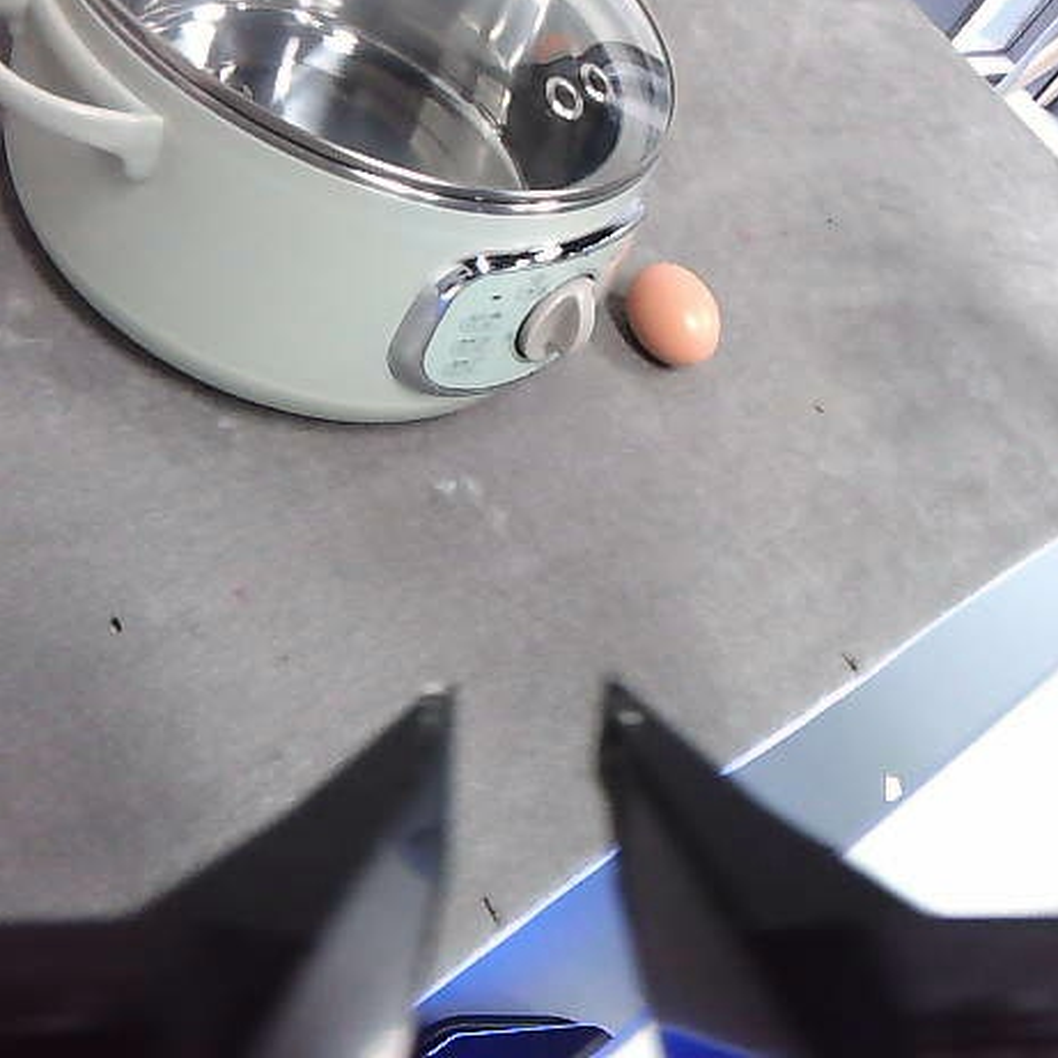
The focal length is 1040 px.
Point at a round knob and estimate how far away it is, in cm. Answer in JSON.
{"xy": [561, 324], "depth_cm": 39.5}
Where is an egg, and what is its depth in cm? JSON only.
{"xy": [673, 306], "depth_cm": 52.9}
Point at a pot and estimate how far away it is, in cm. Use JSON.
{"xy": [340, 180], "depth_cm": 31.7}
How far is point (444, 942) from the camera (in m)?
0.34
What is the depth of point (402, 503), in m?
0.43
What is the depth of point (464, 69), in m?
0.49
